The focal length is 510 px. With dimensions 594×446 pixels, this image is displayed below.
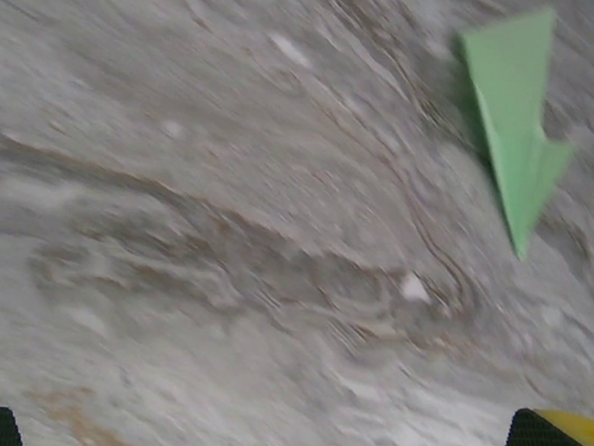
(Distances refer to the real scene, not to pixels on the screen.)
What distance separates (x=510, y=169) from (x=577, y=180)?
0.388ft

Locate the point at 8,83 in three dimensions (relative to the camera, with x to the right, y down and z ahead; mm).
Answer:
(-144, -70, 246)

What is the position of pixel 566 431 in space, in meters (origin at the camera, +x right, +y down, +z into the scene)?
(0.041, 0.032, 0.079)

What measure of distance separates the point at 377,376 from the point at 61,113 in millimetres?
225

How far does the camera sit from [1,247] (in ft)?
0.715

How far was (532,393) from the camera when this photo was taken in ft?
1.159

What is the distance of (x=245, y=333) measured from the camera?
26.3 cm

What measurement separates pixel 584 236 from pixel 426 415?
246mm

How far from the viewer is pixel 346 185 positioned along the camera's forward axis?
0.336 meters

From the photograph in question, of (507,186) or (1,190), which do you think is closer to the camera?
(1,190)

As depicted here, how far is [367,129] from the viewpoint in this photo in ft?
1.193

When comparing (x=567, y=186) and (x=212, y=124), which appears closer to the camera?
(x=212, y=124)

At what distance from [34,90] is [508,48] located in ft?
1.188

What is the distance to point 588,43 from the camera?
0.589 meters

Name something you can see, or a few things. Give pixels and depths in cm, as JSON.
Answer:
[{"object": "paper plane", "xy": [515, 115], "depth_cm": 40.8}]

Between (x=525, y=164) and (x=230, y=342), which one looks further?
(x=525, y=164)

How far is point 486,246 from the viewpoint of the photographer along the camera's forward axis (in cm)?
38.4

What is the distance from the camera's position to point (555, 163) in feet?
1.525
